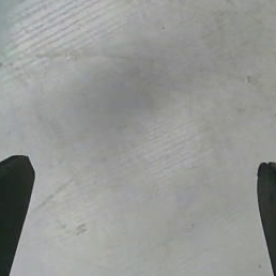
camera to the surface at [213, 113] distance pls 0.303 metres
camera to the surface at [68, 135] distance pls 0.299 metres
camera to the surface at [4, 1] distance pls 0.276 metres
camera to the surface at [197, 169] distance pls 0.312 metres
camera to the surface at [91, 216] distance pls 0.314 metres
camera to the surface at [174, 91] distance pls 0.297 metres
